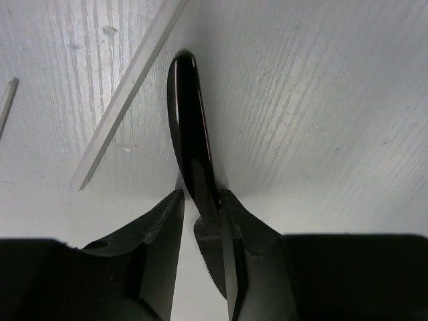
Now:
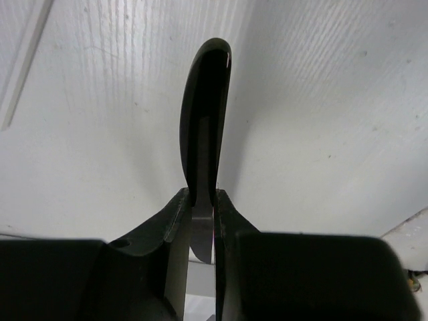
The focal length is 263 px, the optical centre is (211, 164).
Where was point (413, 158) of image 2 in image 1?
hidden
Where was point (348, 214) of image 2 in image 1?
out of view
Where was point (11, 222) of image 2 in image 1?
out of view
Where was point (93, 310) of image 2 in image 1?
on the gripper
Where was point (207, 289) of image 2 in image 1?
out of view
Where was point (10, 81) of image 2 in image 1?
out of view
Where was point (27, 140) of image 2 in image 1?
out of view
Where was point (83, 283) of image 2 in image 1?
on the gripper
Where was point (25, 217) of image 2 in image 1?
out of view
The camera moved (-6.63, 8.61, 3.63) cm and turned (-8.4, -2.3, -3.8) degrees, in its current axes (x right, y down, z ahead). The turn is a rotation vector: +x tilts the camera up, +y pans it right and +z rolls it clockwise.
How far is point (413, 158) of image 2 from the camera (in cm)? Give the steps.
Same point in image 1: hidden, so can't triangulate
Depth by eye ~ 19.5 cm
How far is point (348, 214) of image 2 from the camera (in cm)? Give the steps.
Same point in image 1: out of view, so can't triangulate
Depth by eye ~ 25.3 cm
